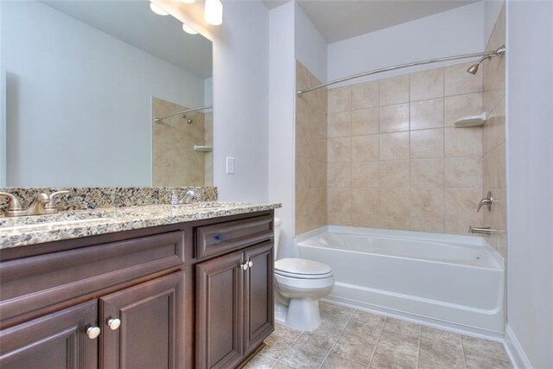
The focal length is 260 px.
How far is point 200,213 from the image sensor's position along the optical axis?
3.30 feet

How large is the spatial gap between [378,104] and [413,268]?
1673 millimetres

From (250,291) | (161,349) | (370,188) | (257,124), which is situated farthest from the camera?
(370,188)

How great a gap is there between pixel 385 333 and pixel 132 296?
1596 mm

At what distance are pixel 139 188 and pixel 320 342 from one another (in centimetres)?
139

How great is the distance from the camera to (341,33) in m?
2.78

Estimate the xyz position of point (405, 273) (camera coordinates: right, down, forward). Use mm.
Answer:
(934, 644, 1892)

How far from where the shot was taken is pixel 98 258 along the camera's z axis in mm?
705

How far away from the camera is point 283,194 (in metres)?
2.30

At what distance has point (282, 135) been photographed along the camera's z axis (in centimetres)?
232

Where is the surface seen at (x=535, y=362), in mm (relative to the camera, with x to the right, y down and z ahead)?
(1135, 780, 1146)

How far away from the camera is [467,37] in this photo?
2354mm

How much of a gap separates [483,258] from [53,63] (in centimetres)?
279

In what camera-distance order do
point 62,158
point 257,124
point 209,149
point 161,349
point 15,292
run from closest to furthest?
point 15,292 → point 161,349 → point 62,158 → point 209,149 → point 257,124

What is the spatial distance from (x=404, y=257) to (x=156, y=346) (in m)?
1.69

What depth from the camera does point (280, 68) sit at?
235cm

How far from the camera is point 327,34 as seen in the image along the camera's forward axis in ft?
9.24

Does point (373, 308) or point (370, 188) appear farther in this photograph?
point (370, 188)

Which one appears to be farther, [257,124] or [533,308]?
[257,124]

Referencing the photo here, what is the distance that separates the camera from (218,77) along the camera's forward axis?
181 cm

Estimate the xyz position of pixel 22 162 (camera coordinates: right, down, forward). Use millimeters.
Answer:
(-941, -83, 970)

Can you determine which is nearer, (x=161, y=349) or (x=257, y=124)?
(x=161, y=349)

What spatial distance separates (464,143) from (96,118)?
2773 millimetres
